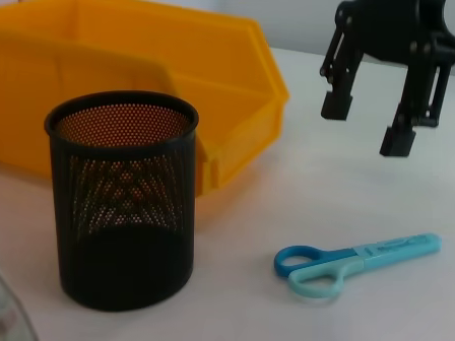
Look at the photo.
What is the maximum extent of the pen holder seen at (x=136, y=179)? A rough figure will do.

13 centimetres

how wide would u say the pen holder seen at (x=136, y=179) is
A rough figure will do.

7 centimetres

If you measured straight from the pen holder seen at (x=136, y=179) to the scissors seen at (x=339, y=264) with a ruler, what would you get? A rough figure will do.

14 centimetres

